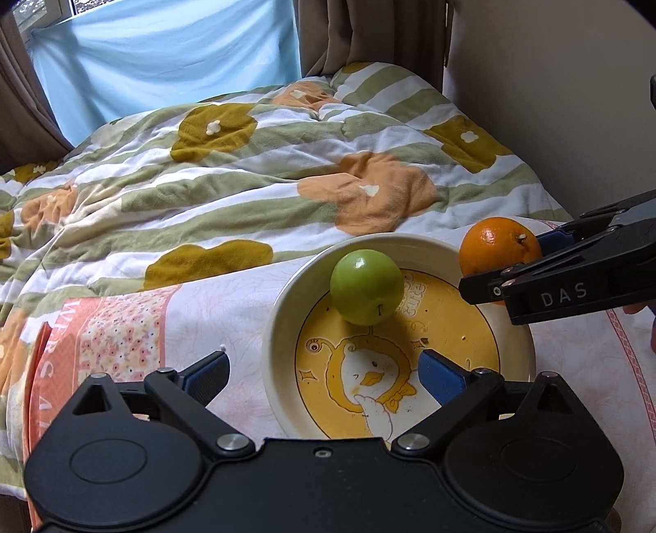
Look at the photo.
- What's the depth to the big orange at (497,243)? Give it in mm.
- 164 millimeters
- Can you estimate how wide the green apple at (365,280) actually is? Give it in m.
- 0.053 meters
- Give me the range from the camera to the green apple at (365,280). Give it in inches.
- 8.1 inches
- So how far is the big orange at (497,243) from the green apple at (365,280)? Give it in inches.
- 3.6 inches
